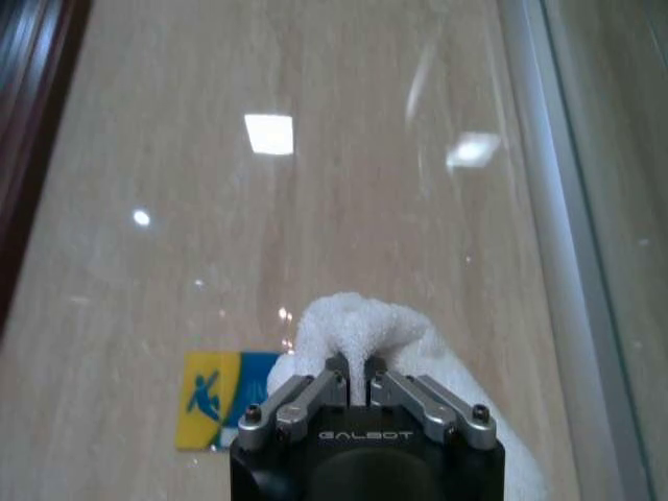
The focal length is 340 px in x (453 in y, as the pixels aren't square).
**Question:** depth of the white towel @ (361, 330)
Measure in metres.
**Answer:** 0.206 m

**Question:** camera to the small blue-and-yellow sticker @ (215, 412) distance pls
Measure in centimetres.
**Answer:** 29.5 cm

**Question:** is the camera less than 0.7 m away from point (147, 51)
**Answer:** yes

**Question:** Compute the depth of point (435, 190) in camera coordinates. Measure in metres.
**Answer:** 0.365 m

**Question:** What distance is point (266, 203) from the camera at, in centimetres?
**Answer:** 35.5 cm

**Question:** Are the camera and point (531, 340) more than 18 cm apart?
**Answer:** yes

